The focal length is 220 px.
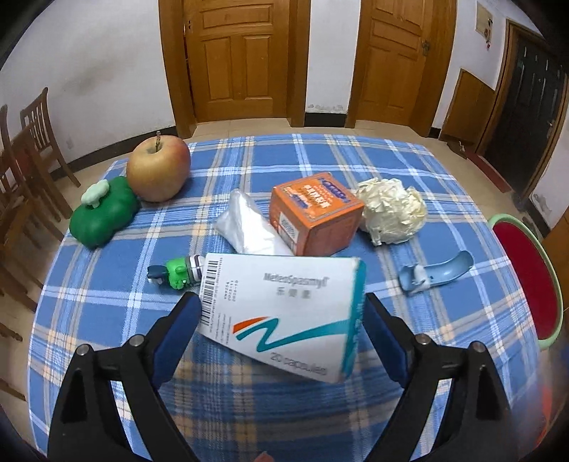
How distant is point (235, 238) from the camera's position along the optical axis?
0.15 m

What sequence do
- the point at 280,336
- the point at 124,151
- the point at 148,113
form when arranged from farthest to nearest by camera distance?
the point at 124,151, the point at 148,113, the point at 280,336

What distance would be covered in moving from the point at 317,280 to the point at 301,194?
0.07 m

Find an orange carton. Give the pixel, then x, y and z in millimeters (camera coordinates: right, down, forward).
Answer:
(317, 213), at (21, -12, 127)

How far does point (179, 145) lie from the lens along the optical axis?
179mm

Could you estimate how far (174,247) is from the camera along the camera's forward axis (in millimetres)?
164

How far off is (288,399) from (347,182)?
0.20 metres

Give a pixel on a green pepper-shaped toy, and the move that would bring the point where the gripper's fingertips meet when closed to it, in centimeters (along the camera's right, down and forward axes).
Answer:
(103, 217), offset (-17.1, -5.2, 2.7)

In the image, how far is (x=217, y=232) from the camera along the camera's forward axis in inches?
6.89

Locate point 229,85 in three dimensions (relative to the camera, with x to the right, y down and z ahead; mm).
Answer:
(-419, -1187, 1400)

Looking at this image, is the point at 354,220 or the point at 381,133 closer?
the point at 354,220

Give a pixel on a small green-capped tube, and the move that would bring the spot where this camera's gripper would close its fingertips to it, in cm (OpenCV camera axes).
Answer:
(176,274), offset (-6.8, -0.9, -0.2)

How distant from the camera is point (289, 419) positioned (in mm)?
90

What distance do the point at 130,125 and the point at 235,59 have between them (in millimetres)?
953

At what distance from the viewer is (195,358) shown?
0.11 metres

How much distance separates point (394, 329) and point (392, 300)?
72 millimetres

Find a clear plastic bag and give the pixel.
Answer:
[249,227]

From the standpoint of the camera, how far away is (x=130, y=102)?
1091 millimetres

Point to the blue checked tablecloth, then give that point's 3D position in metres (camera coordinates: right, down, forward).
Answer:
[356, 160], at (0.093, -0.093, 0.251)

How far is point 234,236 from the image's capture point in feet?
0.49

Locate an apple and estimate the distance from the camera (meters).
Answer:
(158,169), 0.166 meters

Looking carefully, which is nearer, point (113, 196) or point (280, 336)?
point (280, 336)

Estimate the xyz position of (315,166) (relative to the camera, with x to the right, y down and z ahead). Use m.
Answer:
(0.038, -0.078, 0.238)
